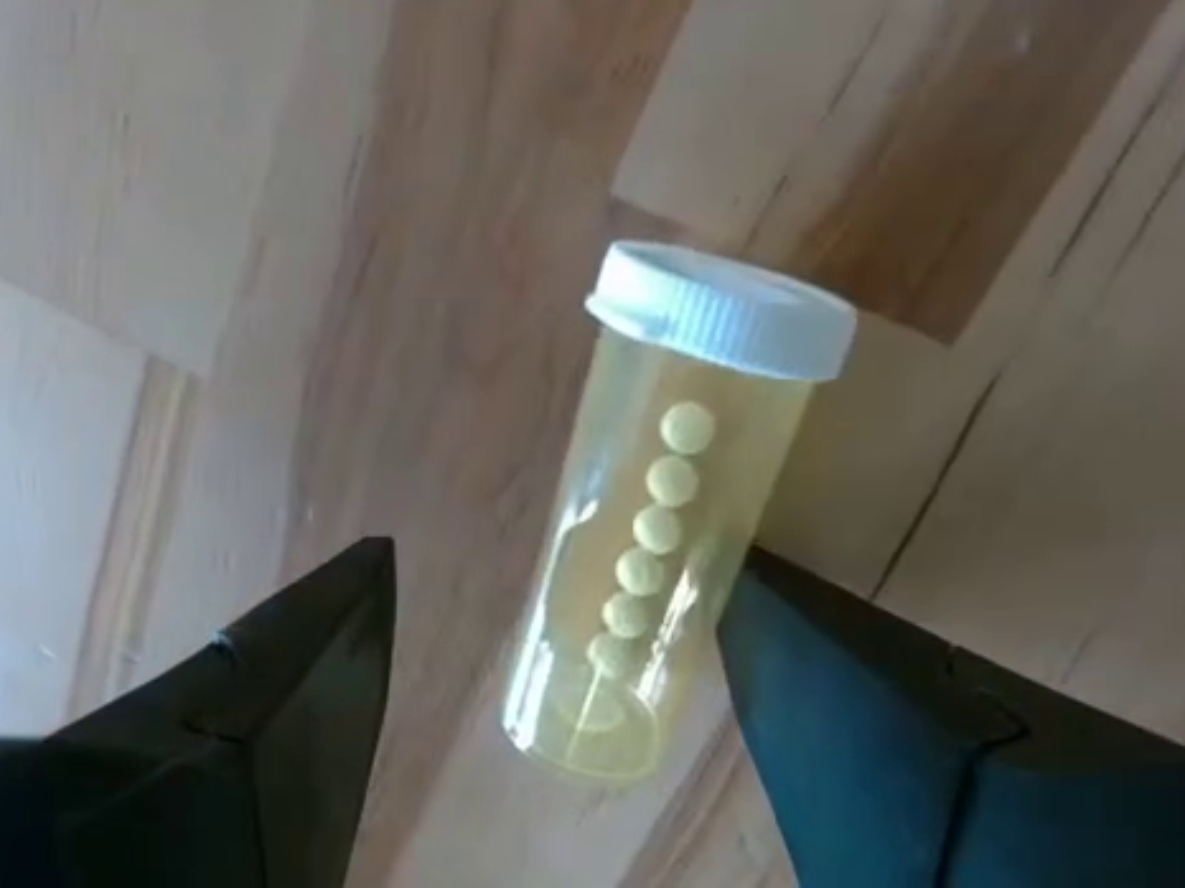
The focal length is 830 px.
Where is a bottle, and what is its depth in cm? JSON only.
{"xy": [726, 337], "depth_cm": 8.1}
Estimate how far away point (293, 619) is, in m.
0.079
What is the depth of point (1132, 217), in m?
0.082
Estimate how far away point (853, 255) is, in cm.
9.0
